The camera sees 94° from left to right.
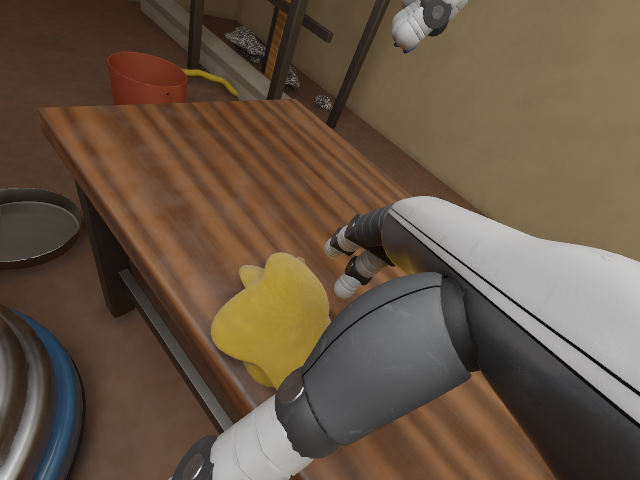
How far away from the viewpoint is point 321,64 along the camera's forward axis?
2.690 metres

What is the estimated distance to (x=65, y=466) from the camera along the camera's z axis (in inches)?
22.06

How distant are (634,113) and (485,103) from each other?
73.8 centimetres

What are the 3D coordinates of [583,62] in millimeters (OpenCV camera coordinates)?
(1451, -977, 1634)

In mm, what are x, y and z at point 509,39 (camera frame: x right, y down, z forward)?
(1149, -1216, 1800)

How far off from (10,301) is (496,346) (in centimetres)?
113.5

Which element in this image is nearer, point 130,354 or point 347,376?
point 347,376

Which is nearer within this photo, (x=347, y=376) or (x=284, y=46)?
(x=347, y=376)

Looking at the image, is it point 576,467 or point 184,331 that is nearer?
point 576,467

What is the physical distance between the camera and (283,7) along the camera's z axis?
1742 millimetres

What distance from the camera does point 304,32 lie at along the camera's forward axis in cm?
268.9

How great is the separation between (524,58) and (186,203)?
2.219 m

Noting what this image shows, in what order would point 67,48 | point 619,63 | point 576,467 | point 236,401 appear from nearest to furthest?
1. point 576,467
2. point 236,401
3. point 619,63
4. point 67,48

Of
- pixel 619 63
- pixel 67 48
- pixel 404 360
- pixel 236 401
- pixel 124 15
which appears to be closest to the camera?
pixel 404 360

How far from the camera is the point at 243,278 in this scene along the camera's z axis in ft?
1.248

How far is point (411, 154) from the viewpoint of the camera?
2.440 m

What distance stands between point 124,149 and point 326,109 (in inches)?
85.35

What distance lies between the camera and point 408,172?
7.335 ft

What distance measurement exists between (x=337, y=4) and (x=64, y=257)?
2.634m

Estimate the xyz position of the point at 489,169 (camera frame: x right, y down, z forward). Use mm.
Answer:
(1206, -501, 2111)

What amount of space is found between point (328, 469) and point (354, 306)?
0.268 metres

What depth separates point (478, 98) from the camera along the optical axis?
200.6cm

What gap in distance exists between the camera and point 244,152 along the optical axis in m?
0.584
